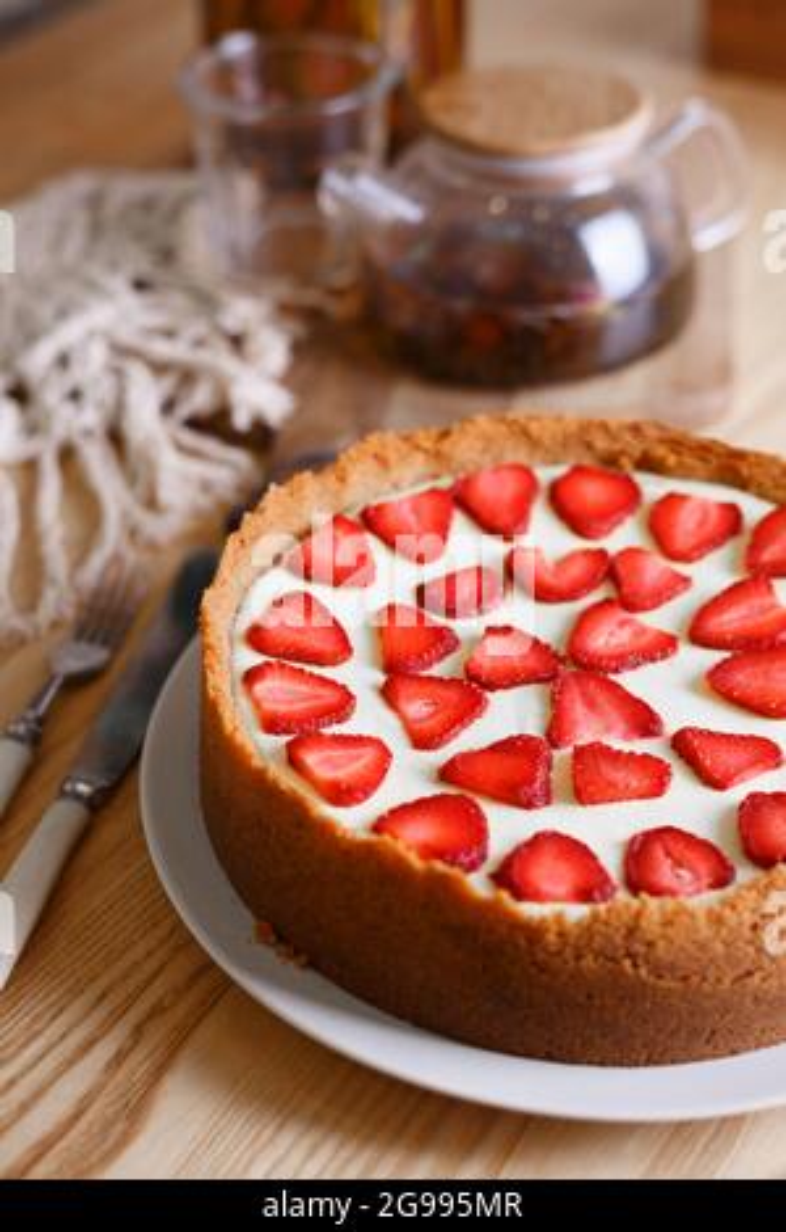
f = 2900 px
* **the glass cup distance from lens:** 125.5 cm.
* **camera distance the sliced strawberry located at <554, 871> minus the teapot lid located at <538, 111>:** -30.0 cm.
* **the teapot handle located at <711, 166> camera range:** 128.0 cm.
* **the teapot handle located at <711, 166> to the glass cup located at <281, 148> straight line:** 19.1 cm.
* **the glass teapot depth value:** 117.1 cm.
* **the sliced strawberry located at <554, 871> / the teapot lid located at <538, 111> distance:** 41.2 cm.
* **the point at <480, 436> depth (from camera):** 103.3 cm.
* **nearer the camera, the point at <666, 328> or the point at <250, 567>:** The point at <250, 567>.
